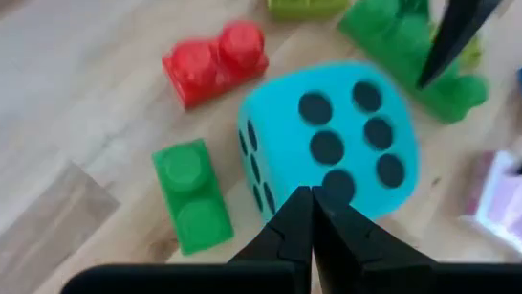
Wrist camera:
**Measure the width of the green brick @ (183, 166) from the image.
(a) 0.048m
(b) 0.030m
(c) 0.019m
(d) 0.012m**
b

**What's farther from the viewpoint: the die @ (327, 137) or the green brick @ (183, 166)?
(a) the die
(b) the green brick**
b

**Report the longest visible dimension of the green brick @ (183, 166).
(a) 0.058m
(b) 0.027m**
a

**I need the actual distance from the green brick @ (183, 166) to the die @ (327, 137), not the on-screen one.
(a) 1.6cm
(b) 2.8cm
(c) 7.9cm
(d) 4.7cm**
c

